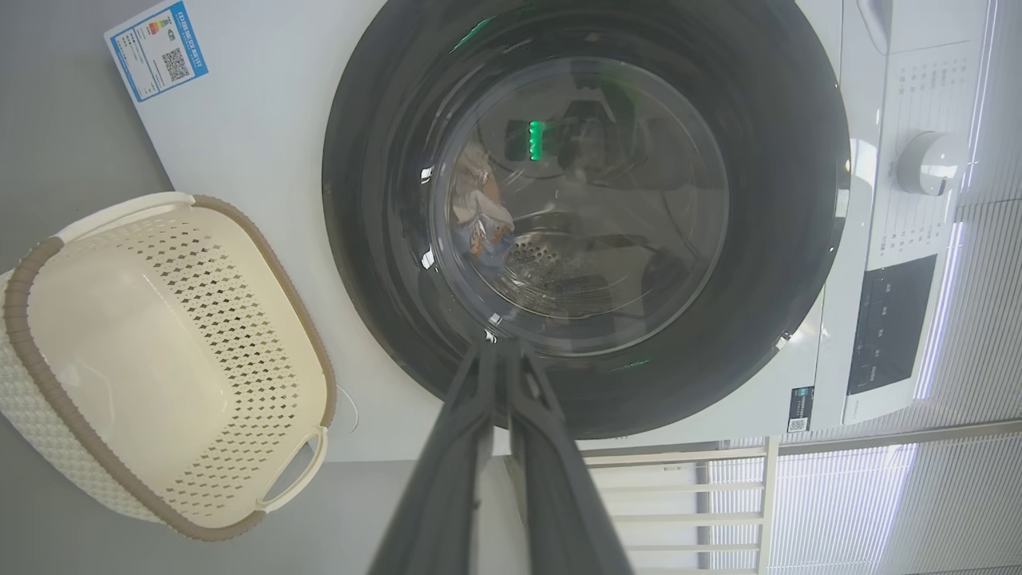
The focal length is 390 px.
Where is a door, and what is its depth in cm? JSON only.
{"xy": [759, 240], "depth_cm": 38.0}
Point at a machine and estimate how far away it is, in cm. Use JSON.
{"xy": [264, 160], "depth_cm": 44.3}
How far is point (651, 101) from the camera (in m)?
0.377
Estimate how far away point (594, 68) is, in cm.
37.1
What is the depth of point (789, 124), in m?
0.330
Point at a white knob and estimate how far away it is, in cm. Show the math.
Location: (927, 164)
Edge pixels: (925, 195), (934, 131)
Apparent size = sqrt((934 - 925)^2 + (195 - 131)^2) = 65 px
Real size ≈ 6.5 cm
Distance from the camera = focal length * real size / apparent size = 390 * 6.5 / 65 = 39.0 cm
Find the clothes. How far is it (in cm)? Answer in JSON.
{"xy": [480, 216], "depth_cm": 49.4}
